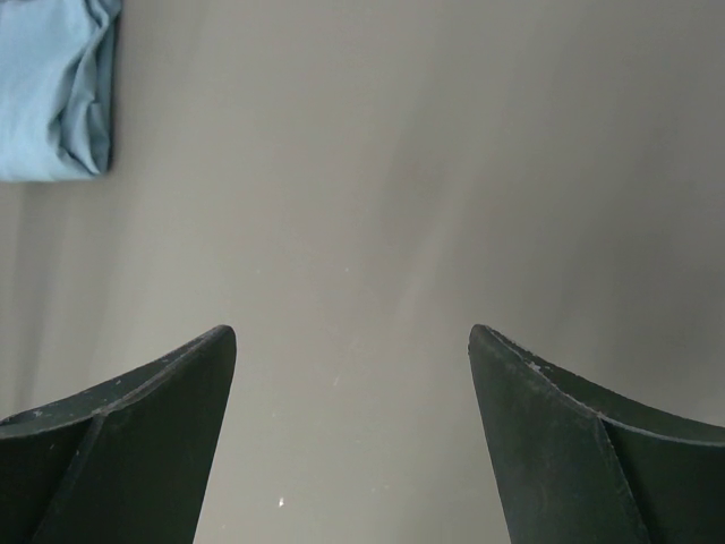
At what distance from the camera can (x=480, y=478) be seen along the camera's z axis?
0.713ft

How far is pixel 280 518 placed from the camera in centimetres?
29.5

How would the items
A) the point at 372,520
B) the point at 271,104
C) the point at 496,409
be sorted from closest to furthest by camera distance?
the point at 496,409, the point at 372,520, the point at 271,104

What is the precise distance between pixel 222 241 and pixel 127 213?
136 mm

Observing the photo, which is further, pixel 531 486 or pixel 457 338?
pixel 457 338

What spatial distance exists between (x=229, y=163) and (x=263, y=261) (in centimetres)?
7.8

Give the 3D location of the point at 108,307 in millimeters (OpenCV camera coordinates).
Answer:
(-241, 30, 417)

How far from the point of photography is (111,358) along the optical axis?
1.363 ft

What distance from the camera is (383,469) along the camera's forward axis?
24.9 centimetres

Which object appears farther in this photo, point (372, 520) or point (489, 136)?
point (372, 520)

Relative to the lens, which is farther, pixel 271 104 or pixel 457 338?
pixel 271 104

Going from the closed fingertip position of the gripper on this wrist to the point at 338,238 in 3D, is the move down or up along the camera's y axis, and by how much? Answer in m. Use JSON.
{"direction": "up", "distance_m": 0.042}

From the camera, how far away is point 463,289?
22.1 cm

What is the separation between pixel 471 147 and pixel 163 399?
180 mm

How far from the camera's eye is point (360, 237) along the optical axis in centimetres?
25.5

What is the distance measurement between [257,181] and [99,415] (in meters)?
0.24

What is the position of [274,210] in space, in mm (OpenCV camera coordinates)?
(-58, -43, 293)

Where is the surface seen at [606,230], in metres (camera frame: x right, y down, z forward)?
(0.103, -0.019, 0.186)

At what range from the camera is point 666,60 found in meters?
0.17

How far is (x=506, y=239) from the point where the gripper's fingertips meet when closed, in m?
0.10

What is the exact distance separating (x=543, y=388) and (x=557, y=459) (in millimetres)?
14

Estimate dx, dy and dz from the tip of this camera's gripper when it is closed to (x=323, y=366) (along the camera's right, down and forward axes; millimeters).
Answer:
(-20, 35, 123)

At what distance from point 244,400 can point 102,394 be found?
0.24 metres

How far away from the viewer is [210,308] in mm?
332

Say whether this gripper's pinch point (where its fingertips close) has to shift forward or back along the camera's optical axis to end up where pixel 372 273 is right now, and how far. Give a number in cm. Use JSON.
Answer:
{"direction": "forward", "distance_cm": 10.2}

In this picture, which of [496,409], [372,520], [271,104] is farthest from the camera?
[271,104]

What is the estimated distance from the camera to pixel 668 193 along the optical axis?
6.83 inches
